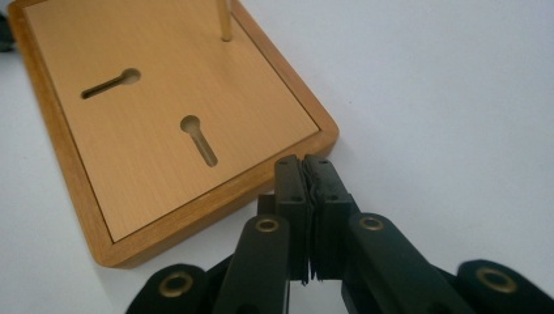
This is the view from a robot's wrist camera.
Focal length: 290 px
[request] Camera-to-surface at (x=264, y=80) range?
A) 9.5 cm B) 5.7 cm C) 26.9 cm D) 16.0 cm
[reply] D
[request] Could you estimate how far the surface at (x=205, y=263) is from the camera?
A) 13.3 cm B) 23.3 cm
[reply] A
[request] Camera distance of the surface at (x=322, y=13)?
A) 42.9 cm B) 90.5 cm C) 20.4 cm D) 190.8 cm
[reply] C
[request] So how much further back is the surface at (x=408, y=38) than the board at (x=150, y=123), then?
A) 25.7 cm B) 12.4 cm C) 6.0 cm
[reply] C
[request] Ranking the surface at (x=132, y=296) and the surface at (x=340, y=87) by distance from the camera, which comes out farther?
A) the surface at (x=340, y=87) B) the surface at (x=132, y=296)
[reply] A
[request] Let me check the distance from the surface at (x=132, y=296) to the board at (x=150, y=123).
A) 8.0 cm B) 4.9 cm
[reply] A
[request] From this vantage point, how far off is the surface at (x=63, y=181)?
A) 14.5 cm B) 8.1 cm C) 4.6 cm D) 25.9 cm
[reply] A
